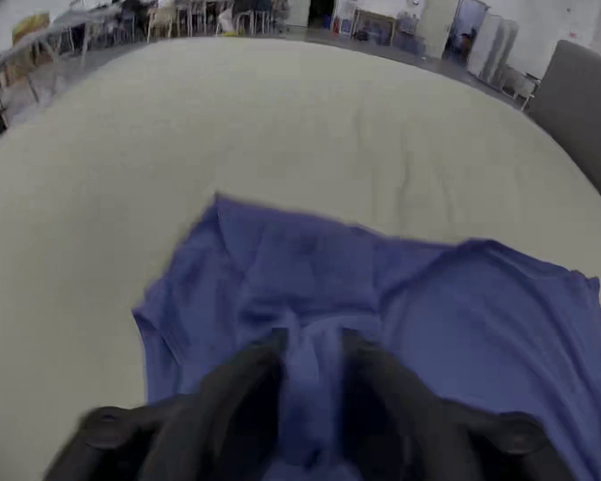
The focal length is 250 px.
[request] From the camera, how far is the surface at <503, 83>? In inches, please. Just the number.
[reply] 160.3
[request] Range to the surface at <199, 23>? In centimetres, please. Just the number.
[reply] 351.0
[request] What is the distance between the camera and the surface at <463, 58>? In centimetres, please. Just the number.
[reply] 504.1
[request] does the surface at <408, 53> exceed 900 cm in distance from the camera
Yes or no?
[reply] No
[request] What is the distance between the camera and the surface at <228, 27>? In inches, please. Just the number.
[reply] 126.9
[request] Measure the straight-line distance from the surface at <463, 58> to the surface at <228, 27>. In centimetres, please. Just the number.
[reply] 653.6
